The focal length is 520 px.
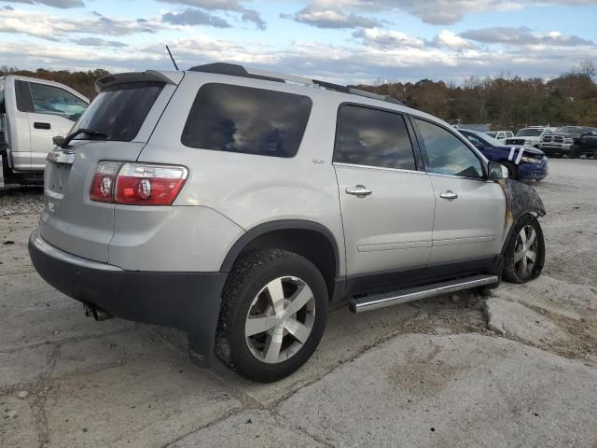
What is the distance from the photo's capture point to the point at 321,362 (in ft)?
11.6

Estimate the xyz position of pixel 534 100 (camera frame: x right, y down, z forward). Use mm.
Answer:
(25955, -13620, 57062)

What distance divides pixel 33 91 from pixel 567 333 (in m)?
8.64

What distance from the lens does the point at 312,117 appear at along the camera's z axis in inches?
134

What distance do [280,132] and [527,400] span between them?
221 cm

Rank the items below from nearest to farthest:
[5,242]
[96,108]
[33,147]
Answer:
1. [96,108]
2. [5,242]
3. [33,147]

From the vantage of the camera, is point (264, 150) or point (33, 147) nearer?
point (264, 150)

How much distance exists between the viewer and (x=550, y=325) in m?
4.27

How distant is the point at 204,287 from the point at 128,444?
848 mm

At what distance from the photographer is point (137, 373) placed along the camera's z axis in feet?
10.8

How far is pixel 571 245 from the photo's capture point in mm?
7227

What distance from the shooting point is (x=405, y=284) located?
4074 millimetres

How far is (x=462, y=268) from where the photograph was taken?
4512 mm

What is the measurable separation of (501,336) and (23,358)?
3456 millimetres

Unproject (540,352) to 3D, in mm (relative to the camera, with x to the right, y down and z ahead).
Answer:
(1767, 936, 3779)

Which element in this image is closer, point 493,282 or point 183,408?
point 183,408

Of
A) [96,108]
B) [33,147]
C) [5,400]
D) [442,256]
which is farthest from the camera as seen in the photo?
[33,147]

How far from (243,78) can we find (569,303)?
366 cm

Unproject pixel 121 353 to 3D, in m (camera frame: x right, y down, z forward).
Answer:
(-1.21, 0.89, 3.56)

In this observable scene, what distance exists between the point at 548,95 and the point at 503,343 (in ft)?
204

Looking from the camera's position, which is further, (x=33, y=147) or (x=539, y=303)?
(x=33, y=147)

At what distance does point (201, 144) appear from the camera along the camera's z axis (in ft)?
9.37

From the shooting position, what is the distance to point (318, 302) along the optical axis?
10.7 ft
